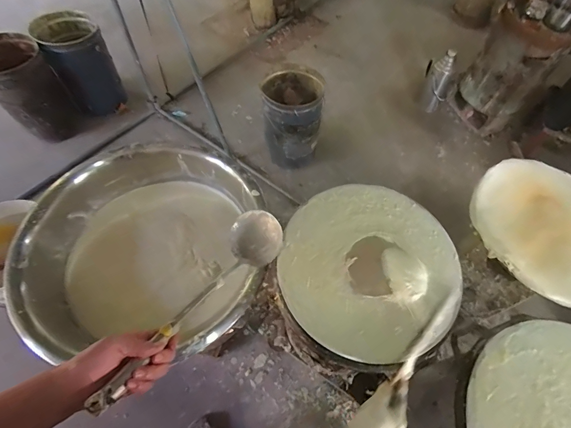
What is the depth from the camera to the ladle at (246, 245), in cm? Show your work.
Edge pixels: (275, 218), (85, 409)
True size parallel to the image plane ~ 39.0 cm
Apparent size = sqrt((275 - 85)**2 + (409 - 218)**2) = 269 px
Focal length ~ 330 px
Depth = focal length * true size / apparent size = 330 * 39.0 / 269 = 47.8 cm
